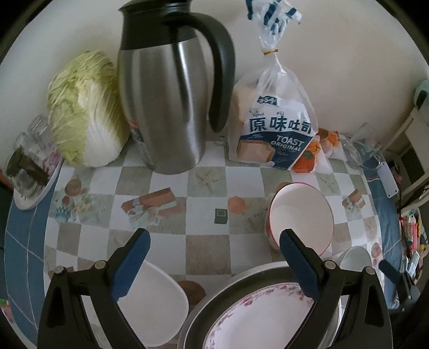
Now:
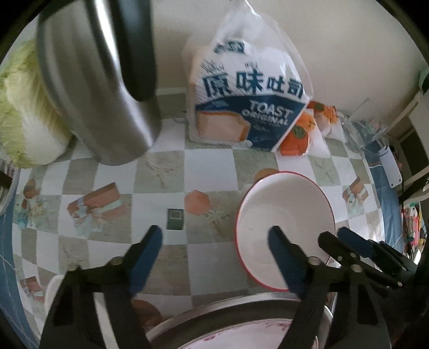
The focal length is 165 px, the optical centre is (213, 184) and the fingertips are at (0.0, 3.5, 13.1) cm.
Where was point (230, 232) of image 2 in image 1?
[259, 226]
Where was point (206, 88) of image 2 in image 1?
[250, 125]
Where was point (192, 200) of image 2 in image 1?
[233, 203]
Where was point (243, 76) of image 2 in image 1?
[275, 119]
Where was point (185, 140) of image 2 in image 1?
[225, 159]
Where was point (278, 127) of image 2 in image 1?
[294, 153]
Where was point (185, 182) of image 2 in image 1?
[228, 189]
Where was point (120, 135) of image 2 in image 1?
[178, 150]
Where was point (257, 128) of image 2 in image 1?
[279, 153]
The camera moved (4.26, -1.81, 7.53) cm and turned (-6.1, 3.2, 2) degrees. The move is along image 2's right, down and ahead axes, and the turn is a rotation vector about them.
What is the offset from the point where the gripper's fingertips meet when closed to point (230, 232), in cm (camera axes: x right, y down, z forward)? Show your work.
In image 1: (259, 226)
Lens distortion: small
With the camera's turn undone = (259, 226) rotated by (6.1, -3.2, -2) degrees = (249, 206)
Parallax in y = 206 - 232 = -26 px
Pixels from centre = 206 - 184 = 22 px
Depth = (focal length * move down - pixels from centre * move ahead) / parallax = (165 * (-1.81) - 22 * 7.53) / (-26) = (-298.65 - 165.66) / (-26) = -464.31 / (-26) = 17.9 cm
Right of the camera ~ 1.9 cm
Down from the camera ~ 5.4 cm
From the fingertips = (right, down, depth) - fingertips = (1.9, 5.4, 17.9) - (0.0, 3.5, 13.1) = (1.9, 1.9, 4.8) cm
Between the fingers? no
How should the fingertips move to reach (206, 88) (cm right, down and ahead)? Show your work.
In image 1: (250, 125)
Lens distortion: too large to triangulate
Depth ~ 13.1 cm
Right of the camera ~ -0.7 cm
Down from the camera ~ -8.7 cm
From the fingertips = (right, down, depth) - fingertips = (-0.7, -8.7, 13.1) - (0.0, 3.5, 13.1) = (-0.7, -12.2, 0.0) cm
Between the fingers? no
